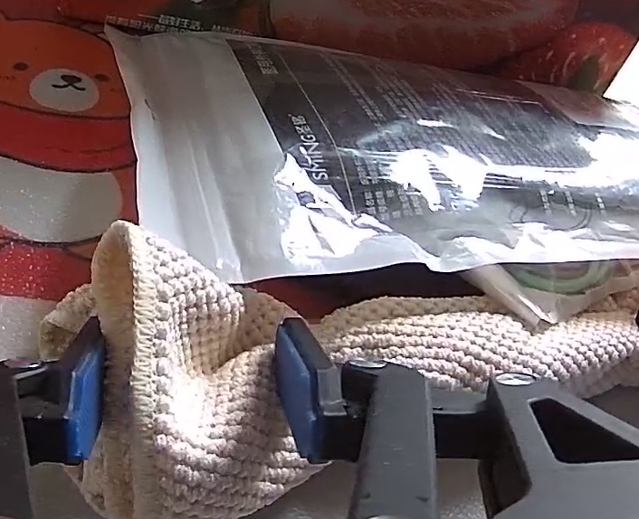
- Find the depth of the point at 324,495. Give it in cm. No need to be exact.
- Approximately 17 centimeters.
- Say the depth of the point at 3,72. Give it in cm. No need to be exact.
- Approximately 23 centimeters.
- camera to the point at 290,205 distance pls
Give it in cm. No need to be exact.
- Approximately 20 centimeters.
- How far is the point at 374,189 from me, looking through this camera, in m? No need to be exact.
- Approximately 0.21 meters.
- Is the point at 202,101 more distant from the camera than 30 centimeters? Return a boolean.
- False
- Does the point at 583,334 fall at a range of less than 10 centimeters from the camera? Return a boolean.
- False
